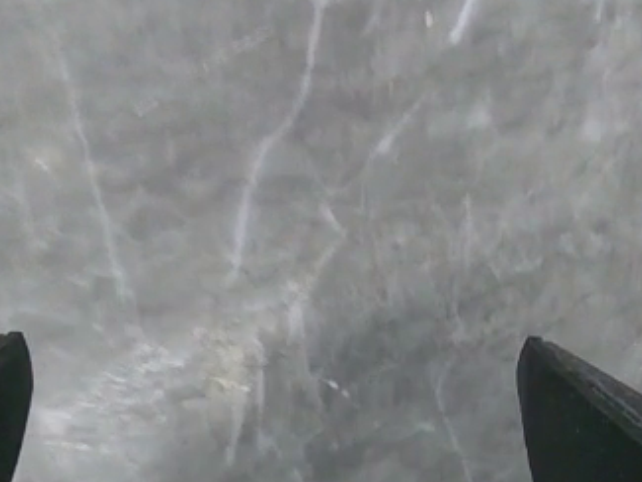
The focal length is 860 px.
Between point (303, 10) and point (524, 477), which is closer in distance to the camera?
point (524, 477)

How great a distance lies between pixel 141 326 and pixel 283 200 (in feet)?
0.192

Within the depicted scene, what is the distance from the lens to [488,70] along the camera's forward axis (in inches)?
10.84

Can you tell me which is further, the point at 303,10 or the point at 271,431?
the point at 303,10

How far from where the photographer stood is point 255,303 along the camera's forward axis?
26.1 cm

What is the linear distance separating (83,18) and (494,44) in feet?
0.435

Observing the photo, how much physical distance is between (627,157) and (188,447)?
0.537ft

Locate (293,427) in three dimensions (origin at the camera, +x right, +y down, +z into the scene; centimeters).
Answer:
(-0.8, 5.6, 25.5)

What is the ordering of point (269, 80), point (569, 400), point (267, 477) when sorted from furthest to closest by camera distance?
point (269, 80) → point (267, 477) → point (569, 400)

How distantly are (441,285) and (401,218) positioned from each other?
24mm

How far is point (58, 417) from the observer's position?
0.832ft

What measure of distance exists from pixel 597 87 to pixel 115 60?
0.155 metres

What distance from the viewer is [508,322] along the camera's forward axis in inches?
10.32

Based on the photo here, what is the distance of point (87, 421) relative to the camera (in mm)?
254

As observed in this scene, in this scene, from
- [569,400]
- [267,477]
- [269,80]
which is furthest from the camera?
[269,80]

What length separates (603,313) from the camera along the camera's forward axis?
26.4cm

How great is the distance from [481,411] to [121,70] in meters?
0.155

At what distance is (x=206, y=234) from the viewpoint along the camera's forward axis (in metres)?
0.264

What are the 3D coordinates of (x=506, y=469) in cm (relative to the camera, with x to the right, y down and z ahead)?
(5.6, 6.8, 25.5)

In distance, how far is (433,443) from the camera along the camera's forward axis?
256 mm

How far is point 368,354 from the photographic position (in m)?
0.259

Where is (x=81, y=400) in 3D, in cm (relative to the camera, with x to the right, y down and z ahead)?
(-7.2, 4.8, 25.5)
